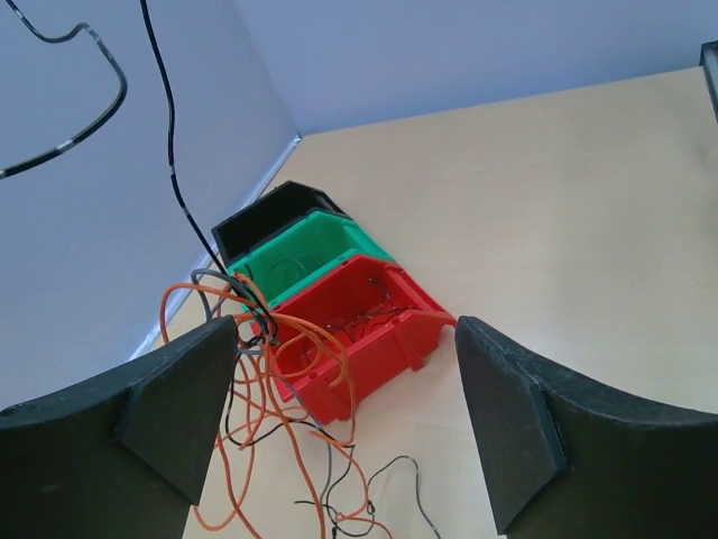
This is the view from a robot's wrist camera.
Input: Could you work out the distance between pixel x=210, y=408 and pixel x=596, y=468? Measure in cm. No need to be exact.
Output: 10cm
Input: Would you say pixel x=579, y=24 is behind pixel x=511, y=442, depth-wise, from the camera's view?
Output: Yes
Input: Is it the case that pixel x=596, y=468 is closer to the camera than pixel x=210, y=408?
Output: Yes
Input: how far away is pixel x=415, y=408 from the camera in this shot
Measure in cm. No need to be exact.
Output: 42cm
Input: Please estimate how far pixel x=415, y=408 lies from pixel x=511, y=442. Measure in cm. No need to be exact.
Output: 33cm
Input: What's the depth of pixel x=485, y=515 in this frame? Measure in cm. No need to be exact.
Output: 34cm
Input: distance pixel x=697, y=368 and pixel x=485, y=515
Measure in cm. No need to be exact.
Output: 21cm
